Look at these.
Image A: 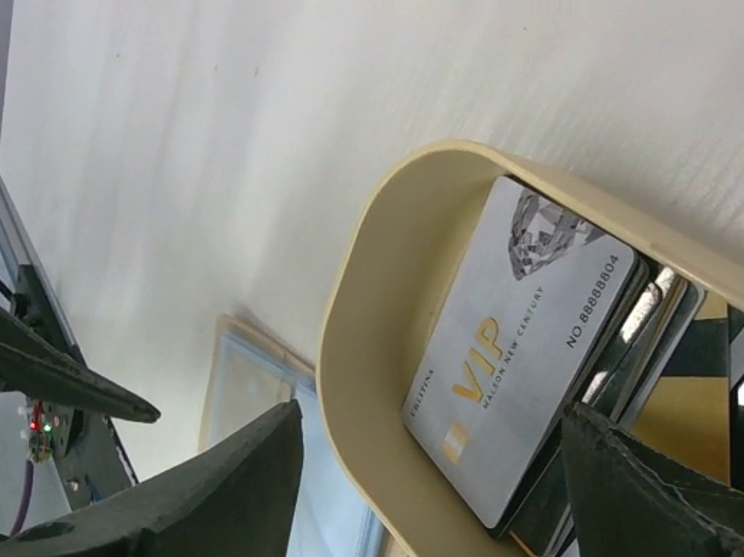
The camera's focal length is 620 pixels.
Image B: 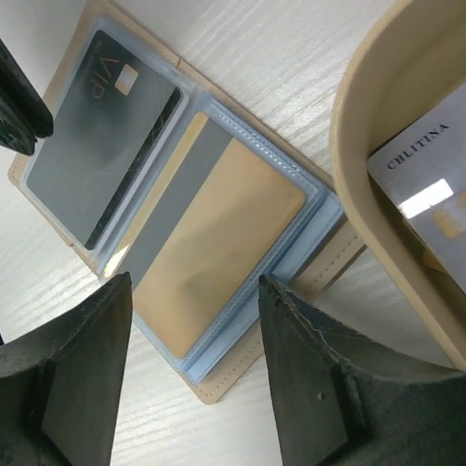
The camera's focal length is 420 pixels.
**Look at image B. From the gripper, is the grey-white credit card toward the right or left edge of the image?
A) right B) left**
B

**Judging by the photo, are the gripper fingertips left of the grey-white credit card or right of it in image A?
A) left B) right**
A

